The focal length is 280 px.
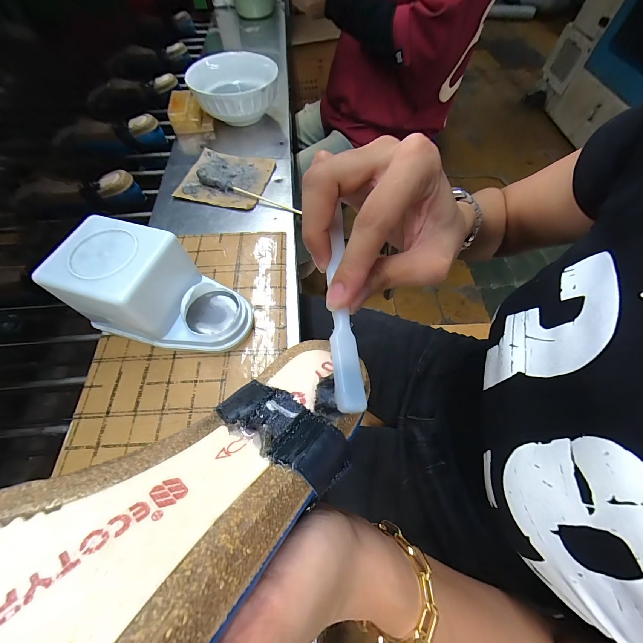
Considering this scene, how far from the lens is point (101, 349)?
34.7 centimetres

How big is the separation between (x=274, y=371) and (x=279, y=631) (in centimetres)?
9.5

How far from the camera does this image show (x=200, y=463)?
10.1 centimetres

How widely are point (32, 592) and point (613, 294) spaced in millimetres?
261

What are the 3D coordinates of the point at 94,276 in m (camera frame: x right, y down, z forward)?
(-0.217, -0.043, 0.270)

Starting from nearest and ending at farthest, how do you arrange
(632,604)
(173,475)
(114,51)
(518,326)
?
1. (173,475)
2. (632,604)
3. (518,326)
4. (114,51)

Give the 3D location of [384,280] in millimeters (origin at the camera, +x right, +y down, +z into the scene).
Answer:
(34, -22, 154)

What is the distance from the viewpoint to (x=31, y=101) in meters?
0.812

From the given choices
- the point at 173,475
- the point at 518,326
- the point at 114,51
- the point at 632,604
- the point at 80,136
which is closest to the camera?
the point at 173,475

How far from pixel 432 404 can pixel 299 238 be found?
33.5 cm

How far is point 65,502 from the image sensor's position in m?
0.082

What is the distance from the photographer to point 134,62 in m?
0.787

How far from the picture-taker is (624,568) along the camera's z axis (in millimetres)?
119

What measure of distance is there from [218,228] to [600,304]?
45.8 cm

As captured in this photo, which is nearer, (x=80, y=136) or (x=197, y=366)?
(x=197, y=366)

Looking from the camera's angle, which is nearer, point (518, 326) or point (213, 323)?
point (518, 326)

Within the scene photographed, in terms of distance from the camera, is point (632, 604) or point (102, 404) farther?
point (102, 404)

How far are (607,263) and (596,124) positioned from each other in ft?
8.856

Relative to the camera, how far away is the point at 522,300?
0.224 meters

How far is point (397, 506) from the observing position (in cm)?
36.3

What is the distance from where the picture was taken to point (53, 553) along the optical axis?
7.1cm

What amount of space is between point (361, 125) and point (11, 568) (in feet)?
2.678

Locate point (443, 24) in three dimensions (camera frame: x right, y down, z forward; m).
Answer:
(0.199, -0.485, 0.460)
